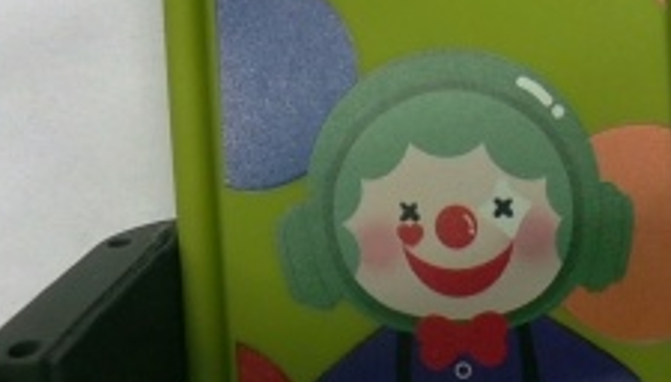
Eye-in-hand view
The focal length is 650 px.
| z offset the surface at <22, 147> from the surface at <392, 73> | 2.6 centimetres |
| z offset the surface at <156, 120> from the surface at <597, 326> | 2.7 centimetres |
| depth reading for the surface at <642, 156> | 8.0 centimetres |
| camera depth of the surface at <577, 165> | 8.0 centimetres |
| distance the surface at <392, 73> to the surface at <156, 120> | 4.3 centimetres |
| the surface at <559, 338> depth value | 8.0 centimetres |
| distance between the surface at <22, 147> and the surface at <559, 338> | 8.7 centimetres |
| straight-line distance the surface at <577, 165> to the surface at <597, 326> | 2.1 centimetres |
